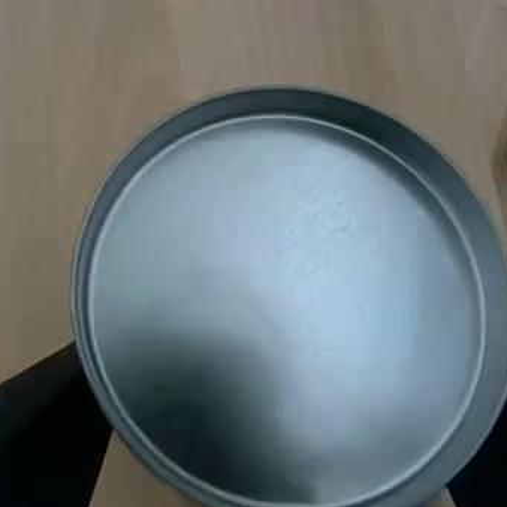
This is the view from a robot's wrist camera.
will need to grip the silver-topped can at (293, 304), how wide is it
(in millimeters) approx. 73 millimeters
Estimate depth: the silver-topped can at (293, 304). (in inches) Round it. approx. 3 inches
